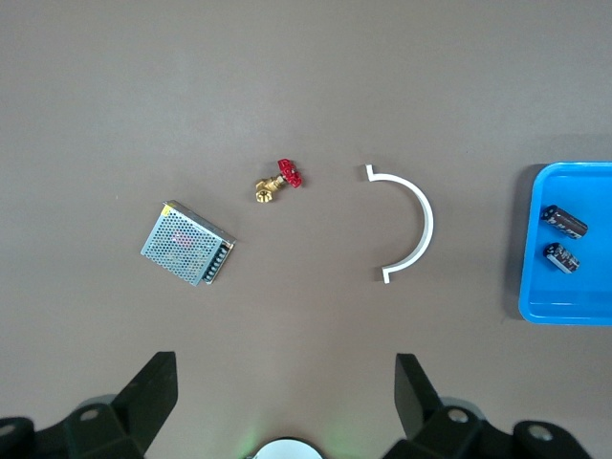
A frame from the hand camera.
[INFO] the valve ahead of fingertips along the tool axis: 416 mm
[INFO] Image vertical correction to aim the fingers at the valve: Up
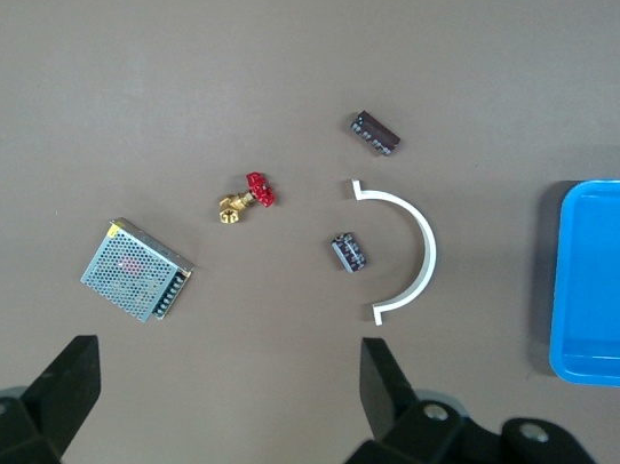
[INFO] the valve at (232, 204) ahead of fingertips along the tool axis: 427 mm
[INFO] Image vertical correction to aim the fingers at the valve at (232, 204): Up
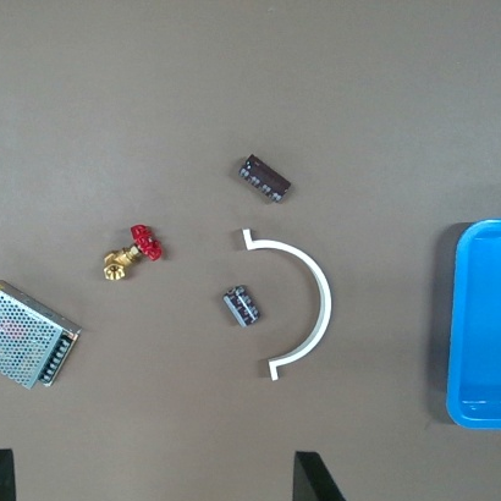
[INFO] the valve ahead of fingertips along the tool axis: 419 mm
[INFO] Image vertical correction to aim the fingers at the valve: Up
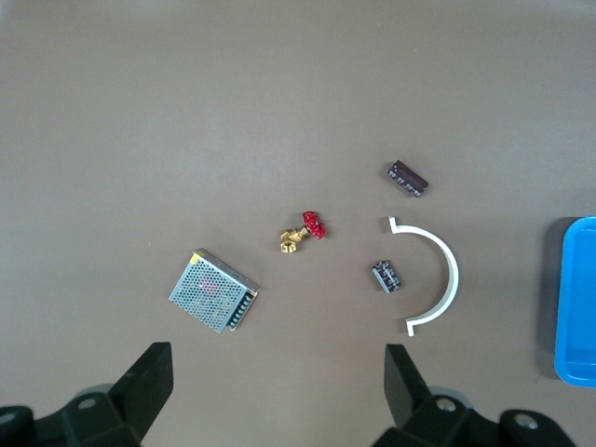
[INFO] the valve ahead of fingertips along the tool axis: 408 mm
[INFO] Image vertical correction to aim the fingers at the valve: Up
